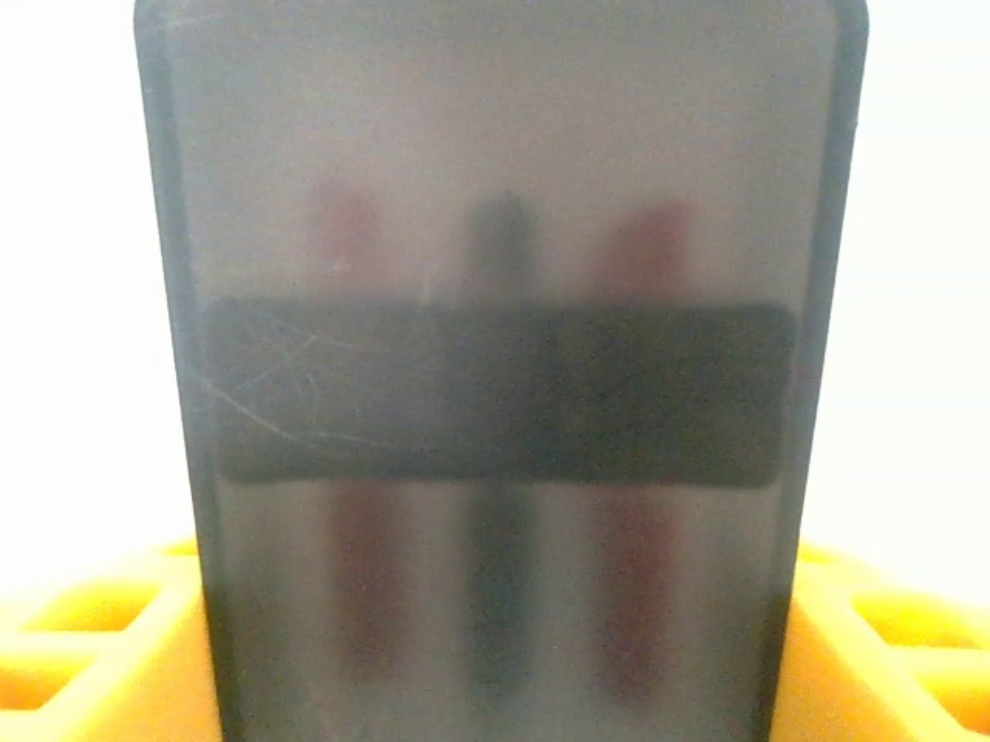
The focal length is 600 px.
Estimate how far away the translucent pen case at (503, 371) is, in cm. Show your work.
Physical size ~ 6.1 cm
Edge pixels: (177, 371), (820, 371)
Size in the image = 820 - 177 = 643 px
Distance = focal length * physical size / size in the image = 600 * 6.1 / 643 = 5.7 cm
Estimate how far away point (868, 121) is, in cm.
18.2
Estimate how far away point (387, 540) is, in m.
0.061
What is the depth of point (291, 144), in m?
0.051
